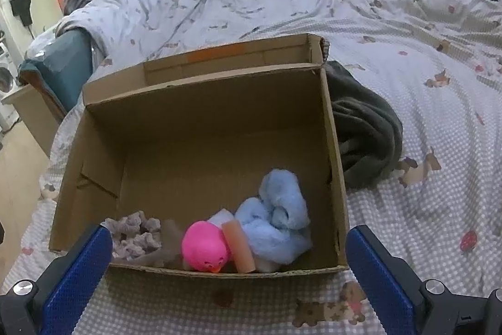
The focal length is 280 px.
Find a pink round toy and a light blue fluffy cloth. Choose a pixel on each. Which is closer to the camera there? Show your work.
Pink round toy: at (206, 251), depth: about 23.1 cm
Light blue fluffy cloth: at (275, 219), depth: about 26.2 cm
Depths: 23.1 < 26.2
Answer: pink round toy
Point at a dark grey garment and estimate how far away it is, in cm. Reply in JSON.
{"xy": [366, 124], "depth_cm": 29.9}
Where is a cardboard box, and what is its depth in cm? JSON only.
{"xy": [178, 137], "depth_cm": 37.7}
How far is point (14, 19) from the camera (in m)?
2.281
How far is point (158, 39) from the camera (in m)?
0.897
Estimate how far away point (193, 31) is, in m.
0.977
